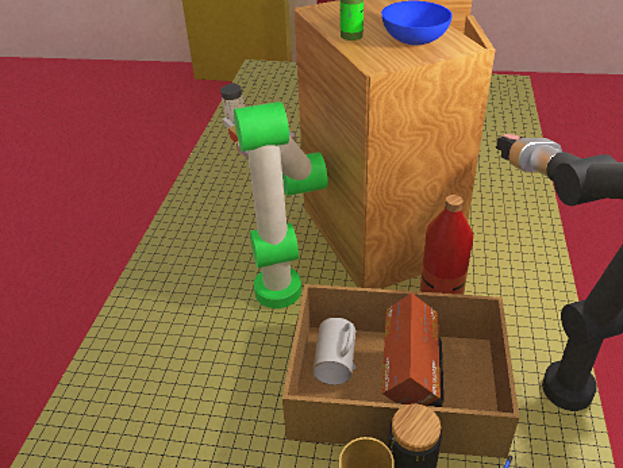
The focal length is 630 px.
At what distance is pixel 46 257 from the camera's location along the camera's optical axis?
2483 mm

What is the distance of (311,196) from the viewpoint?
1.520m

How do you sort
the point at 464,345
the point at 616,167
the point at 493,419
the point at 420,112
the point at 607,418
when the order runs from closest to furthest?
the point at 616,167 < the point at 493,419 < the point at 420,112 < the point at 464,345 < the point at 607,418

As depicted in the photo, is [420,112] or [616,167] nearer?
[616,167]

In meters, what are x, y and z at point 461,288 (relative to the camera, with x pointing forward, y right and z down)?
(1.214, 0.291, 0.106)

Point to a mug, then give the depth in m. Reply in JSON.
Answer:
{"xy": [334, 351], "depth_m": 1.166}

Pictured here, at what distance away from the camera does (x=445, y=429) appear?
104.3 centimetres

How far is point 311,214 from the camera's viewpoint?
156.2cm

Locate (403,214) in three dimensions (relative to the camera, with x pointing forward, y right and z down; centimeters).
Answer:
(126.7, 18.6, -4.0)

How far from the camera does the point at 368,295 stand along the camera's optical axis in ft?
4.014

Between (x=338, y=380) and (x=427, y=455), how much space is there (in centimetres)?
28.2

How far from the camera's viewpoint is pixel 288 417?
1.076 m

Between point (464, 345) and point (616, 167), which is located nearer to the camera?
point (616, 167)

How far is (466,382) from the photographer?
1.190m

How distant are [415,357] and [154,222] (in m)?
0.809

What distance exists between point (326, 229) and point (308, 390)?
0.420 metres

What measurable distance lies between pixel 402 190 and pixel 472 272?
316mm

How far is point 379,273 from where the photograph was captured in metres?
1.350
